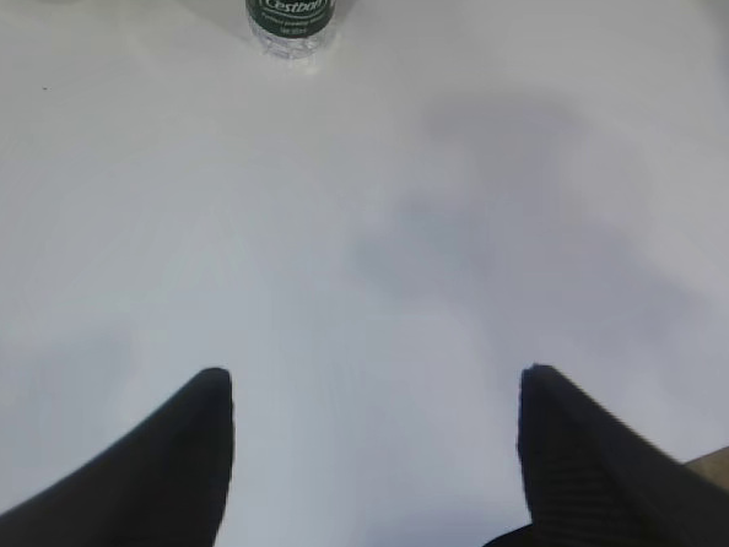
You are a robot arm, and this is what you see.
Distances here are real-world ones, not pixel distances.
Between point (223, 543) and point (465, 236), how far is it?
9.0 in.
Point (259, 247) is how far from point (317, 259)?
1.4 in.
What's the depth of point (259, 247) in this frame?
14.8 in.
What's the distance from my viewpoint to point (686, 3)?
18.5 in.
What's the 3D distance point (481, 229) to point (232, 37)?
8.6 in.
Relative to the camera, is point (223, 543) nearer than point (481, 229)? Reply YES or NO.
YES.
